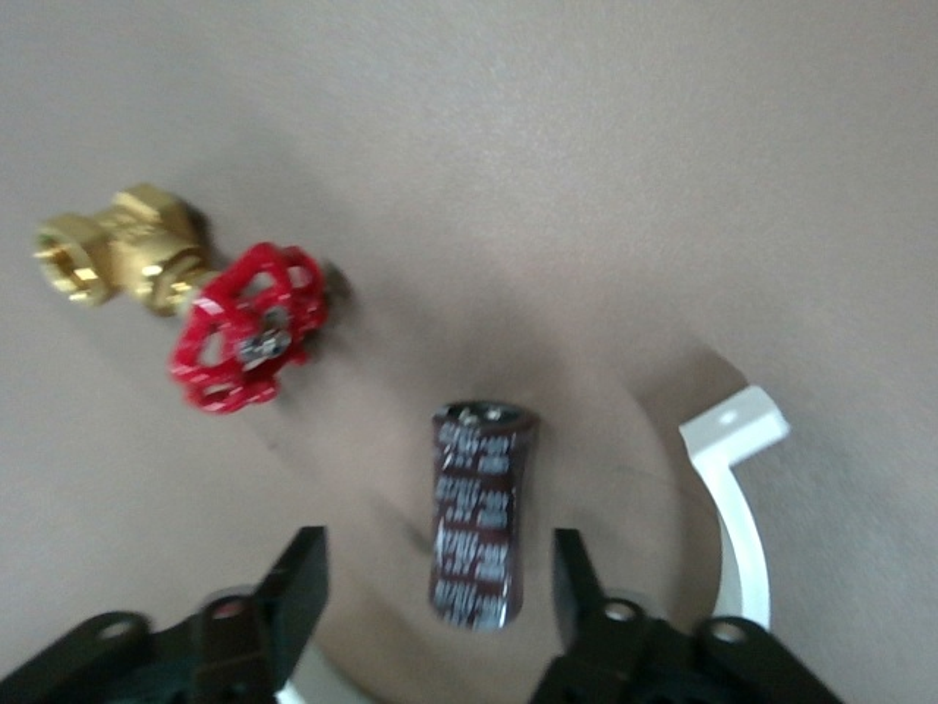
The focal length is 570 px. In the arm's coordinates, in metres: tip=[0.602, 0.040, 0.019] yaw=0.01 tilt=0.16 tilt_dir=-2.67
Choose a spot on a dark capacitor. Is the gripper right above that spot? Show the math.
Dark capacitor: pixel (481, 534)
Where the gripper would land: (438, 573)
Error right in the image ≈ 0.013 m
Error up in the image ≈ 0.014 m
Image right, in the arm's axes = (cos(yaw), sin(yaw)) = (cos(0.01), sin(0.01)) = (1.000, 0.010)
Image up, in the arm's axes = (-sin(yaw), cos(yaw)) = (-0.010, 1.000)
Move = error right × image right + error up × image up = 0.013 × (1.000, 0.010) + 0.014 × (-0.010, 1.000) = (0.013, 0.014) m
Target = tip + move = (0.602, 0.040) + (0.013, 0.014) = (0.615, 0.054) m
Distance to move = √(0.013² + 0.014²) = 0.019 m
Lined up (within 0.02 m)? 0.019 < 0.02, so yes
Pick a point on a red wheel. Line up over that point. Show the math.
Red wheel: pixel (241, 321)
Where the gripper would land: (438, 573)
Error right in the image ≈ -0.044 m
Error up in the image ≈ 0.075 m
Image right, in the arm's axes = (cos(yaw), sin(yaw)) = (cos(0.01), sin(0.01)) = (1.000, 0.010)
Image up, in the arm's axes = (-sin(yaw), cos(yaw)) = (-0.010, 1.000)
Move = error right × image right + error up × image up = -0.044 × (1.000, 0.010) + 0.075 × (-0.010, 1.000) = (-0.045, 0.075) m
Target = tip + move = (0.602, 0.040) + (-0.045, 0.075) = (0.557, 0.115) m
Distance to move = √((-0.045)² + 0.075²) = 0.087 m
Lined up before the move (within 0.02 m)? 0.087 ≥ 0.02, so no
